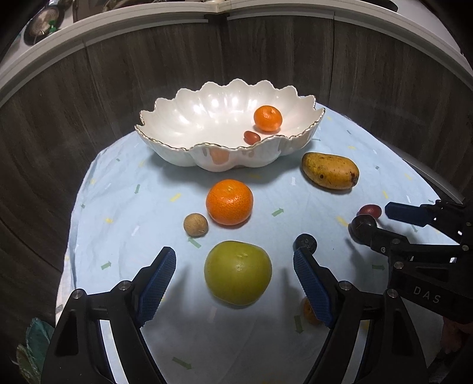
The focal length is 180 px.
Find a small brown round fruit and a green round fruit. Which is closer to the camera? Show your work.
Small brown round fruit: at (196, 225), depth: about 16.0 cm
Green round fruit: at (238, 271), depth: about 10.4 cm
Comparison: 10.4 < 16.0
Closer: green round fruit
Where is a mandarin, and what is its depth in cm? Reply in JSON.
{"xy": [267, 118], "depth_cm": 25.7}
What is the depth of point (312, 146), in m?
0.260
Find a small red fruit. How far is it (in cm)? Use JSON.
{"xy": [252, 137], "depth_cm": 25.1}
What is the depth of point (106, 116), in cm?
32.1
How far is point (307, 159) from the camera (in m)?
0.202
